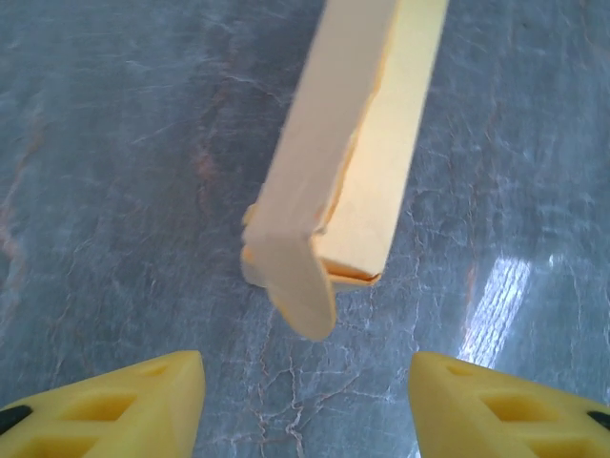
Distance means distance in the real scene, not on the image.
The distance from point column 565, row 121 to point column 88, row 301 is 311 mm.
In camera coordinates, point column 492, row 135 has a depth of 238 mm.
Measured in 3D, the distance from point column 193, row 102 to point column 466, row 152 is 172 mm.
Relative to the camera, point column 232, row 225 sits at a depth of 213 mm.
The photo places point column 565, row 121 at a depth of 244 mm.
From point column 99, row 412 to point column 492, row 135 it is 250 mm.
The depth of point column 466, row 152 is 234 mm.
